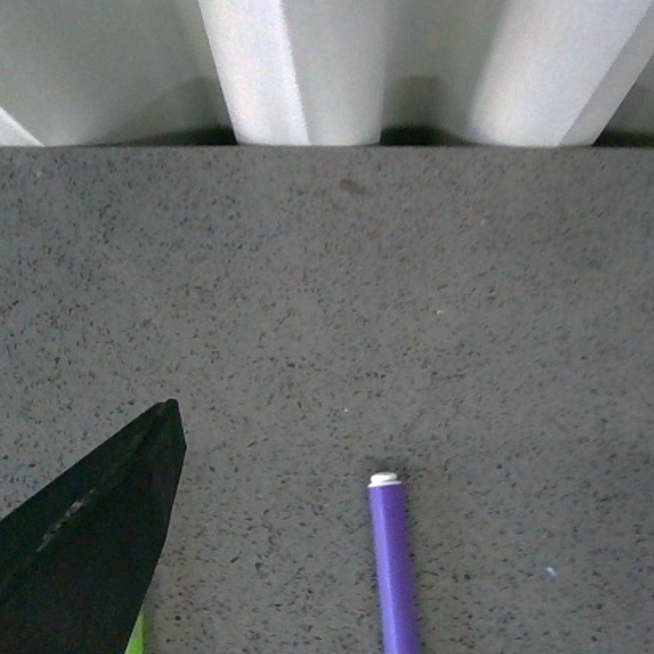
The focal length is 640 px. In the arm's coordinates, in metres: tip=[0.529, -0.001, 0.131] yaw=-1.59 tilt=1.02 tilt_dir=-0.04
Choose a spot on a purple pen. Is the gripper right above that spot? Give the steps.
Purple pen: pixel (385, 488)
Going straight down, the gripper lands at: (371, 565)
Gap right in the picture ~ 0.005 m
Gap up in the picture ~ 0.032 m
Picture right, in the arm's axes = (cos(yaw), sin(yaw)) = (cos(-1.59), sin(-1.59)) = (-0.019, -1.000)
Picture up, in the arm's axes = (-sin(yaw), cos(yaw)) = (1.000, -0.019)
Move = gap right * picture right + gap up * picture up = 0.005 * (-0.019, -1.000) + 0.032 * (1.000, -0.019) = (0.032, -0.006) m
Target = tip + move = (0.529, -0.001) + (0.032, -0.006) = (0.561, -0.007) m
Distance to move = sqrt(0.032**2 + (-0.006)**2) = 0.033 m
Lined up (within 0.02 m)? 0.033 >= 0.02, so no
